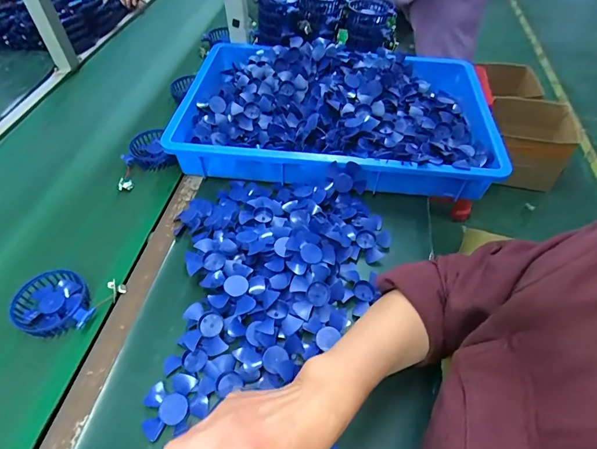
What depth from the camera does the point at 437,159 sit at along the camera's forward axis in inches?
23.39

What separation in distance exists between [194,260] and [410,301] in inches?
11.53

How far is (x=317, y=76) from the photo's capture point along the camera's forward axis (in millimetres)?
780

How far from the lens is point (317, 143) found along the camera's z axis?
2.078ft

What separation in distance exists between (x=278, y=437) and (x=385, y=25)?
0.876 metres

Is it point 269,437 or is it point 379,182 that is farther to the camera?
point 379,182

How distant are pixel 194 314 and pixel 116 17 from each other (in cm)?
111.3

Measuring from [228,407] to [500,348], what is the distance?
0.206 metres

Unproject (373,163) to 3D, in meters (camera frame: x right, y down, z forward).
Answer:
(0.121, -0.098, 0.596)

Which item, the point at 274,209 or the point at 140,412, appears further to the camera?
the point at 274,209

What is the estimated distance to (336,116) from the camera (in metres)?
0.680

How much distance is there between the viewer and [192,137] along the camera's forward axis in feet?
2.216

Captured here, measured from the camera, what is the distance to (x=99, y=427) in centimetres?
41.4

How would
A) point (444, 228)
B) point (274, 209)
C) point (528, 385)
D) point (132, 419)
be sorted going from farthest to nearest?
point (444, 228) > point (274, 209) > point (132, 419) > point (528, 385)

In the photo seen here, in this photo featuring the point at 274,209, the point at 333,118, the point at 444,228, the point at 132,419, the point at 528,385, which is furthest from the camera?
the point at 444,228

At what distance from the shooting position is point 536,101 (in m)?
1.697

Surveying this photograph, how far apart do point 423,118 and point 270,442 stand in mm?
611

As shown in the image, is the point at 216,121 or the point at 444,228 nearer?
the point at 216,121

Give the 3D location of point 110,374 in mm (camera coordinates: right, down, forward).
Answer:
(-225, 180, 445)

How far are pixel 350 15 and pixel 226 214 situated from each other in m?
0.596

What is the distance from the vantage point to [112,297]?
20.22 inches

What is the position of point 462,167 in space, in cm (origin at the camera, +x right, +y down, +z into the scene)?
(25.9, -9.0, 58.7)

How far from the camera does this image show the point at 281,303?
1.605 feet
